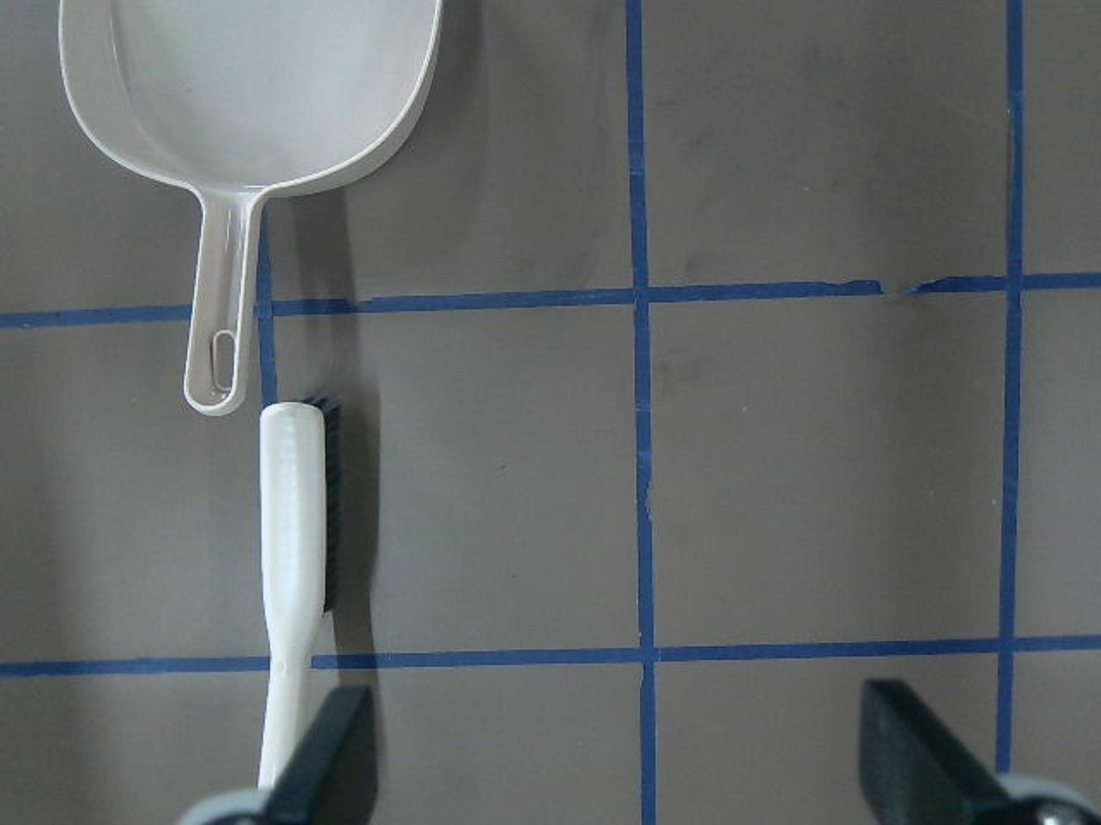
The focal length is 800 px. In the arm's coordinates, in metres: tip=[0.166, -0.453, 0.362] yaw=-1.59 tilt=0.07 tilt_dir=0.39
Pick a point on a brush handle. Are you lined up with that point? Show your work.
Brush handle: pixel (293, 428)
Going straight down, the gripper lands at: (591, 485)
Error right in the picture ≈ -0.176 m
Error up in the picture ≈ 0.043 m
Picture right, in the arm's axes = (cos(yaw), sin(yaw)) = (cos(-1.59), sin(-1.59)) = (-0.019, -1.000)
Picture up, in the arm's axes = (-sin(yaw), cos(yaw)) = (1.000, -0.019)
Move = error right * picture right + error up * picture up = -0.176 * (-0.019, -1.000) + 0.043 * (1.000, -0.019) = (0.046, 0.175) m
New position = tip + move = (0.166, -0.453) + (0.046, 0.175) = (0.212, -0.278) m
Distance to move = sqrt(0.046^2 + 0.175^2) = 0.181 m
Lined up (within 0.02 m)? 0.181 >= 0.02, so no
